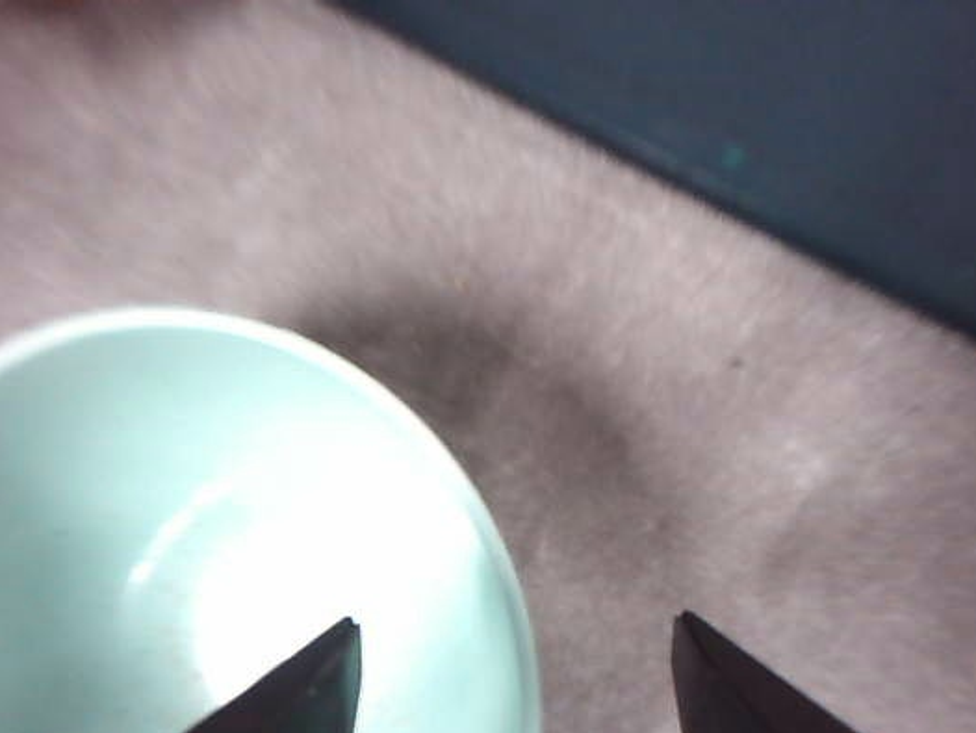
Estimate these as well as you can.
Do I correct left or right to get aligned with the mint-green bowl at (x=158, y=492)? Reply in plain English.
Left for the mint-green bowl.
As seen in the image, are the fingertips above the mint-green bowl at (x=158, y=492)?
No.
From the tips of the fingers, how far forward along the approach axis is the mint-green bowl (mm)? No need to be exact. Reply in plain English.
Roughly 49 millimetres.
